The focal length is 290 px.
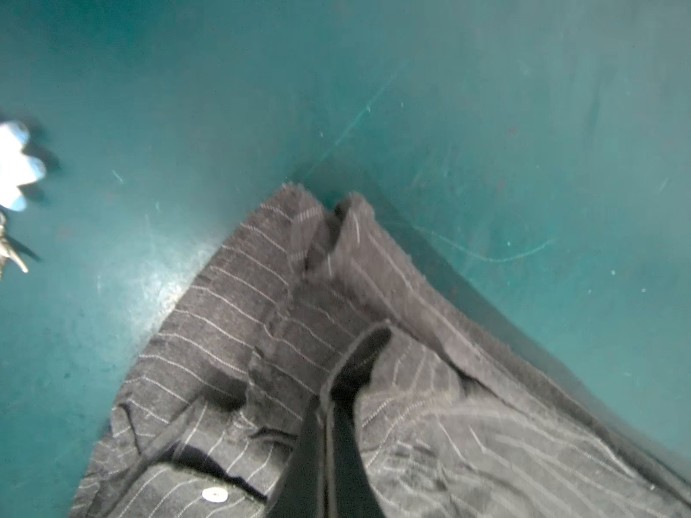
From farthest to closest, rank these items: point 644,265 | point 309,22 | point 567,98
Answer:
point 644,265 > point 567,98 > point 309,22

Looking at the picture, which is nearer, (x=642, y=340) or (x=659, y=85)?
(x=659, y=85)

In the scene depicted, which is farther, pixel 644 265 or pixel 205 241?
pixel 644 265

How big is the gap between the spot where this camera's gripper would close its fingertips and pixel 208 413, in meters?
0.06

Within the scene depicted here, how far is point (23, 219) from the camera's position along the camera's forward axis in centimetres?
10.7

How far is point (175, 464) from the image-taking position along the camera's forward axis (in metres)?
0.12

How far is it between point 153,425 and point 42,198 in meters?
0.10

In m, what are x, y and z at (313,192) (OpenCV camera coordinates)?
(-0.014, -0.027, 0.123)

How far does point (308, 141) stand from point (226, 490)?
0.482ft

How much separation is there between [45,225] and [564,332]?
0.807 feet

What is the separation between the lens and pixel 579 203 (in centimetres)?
14.6

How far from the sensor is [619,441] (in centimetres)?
16.7

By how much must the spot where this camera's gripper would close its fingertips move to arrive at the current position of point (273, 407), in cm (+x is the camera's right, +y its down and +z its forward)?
(-2.3, 1.1, 2.9)

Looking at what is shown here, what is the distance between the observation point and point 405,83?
120mm

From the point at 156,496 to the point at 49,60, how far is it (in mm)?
171

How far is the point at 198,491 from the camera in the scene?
126 millimetres

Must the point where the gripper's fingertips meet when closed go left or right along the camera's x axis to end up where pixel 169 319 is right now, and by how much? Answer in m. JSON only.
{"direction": "left", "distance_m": 0.069}

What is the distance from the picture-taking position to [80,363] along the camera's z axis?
122mm

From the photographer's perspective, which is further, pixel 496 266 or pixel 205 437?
pixel 496 266

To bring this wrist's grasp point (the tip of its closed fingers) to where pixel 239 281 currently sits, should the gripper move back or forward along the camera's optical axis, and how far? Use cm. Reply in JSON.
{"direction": "forward", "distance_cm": 2.6}

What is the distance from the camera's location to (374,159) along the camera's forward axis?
0.411 feet

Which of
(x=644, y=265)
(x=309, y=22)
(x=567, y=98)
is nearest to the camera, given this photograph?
(x=309, y=22)

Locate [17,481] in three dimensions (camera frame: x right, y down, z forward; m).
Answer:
(-0.157, 0.100, 0.130)

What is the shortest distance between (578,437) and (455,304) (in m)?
0.09

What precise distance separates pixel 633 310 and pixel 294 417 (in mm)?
181

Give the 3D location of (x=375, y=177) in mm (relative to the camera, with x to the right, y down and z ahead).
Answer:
(12, -34, 127)

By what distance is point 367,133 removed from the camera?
4.81 inches
